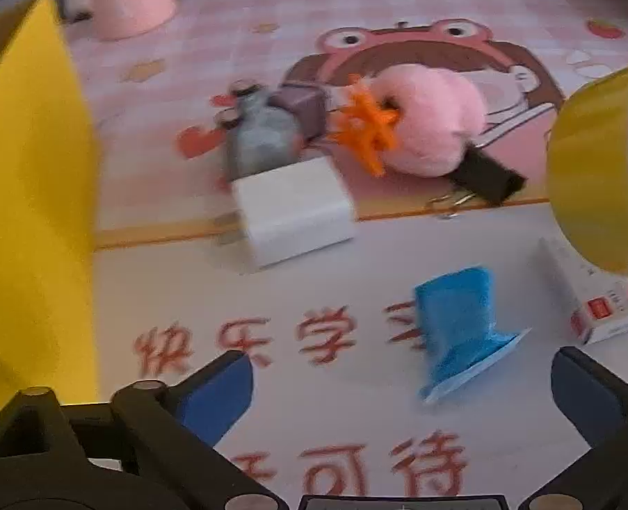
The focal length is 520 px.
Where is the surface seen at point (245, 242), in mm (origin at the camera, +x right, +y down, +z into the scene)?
(-36, -6, 266)

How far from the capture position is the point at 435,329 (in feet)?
0.667

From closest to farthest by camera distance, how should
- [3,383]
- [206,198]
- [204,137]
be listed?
[3,383]
[206,198]
[204,137]

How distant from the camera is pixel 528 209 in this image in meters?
0.258

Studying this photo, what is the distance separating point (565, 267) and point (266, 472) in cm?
15.6

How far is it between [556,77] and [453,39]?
0.303 feet

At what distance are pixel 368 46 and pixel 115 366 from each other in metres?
0.299

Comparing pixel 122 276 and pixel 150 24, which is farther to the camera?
pixel 150 24

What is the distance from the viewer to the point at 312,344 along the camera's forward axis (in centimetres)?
22.4

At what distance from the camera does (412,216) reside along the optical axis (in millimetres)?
264

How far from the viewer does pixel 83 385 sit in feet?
0.667

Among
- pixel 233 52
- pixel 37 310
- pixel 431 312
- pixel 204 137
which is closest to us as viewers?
pixel 37 310

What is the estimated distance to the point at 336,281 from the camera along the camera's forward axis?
24.3cm

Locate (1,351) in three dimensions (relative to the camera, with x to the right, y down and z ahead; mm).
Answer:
(-101, 31, 143)

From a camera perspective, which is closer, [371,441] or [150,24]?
[371,441]

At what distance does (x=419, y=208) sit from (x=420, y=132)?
0.042m

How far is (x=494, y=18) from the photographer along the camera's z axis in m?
0.407

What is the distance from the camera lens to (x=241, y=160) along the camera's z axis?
264 millimetres

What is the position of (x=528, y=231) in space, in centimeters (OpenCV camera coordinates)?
(10.9, -1.2, 24.9)

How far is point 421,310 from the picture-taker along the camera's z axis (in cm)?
21.0

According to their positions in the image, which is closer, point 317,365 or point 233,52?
point 317,365

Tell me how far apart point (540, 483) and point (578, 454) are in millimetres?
20

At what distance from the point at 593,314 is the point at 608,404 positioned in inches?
4.58
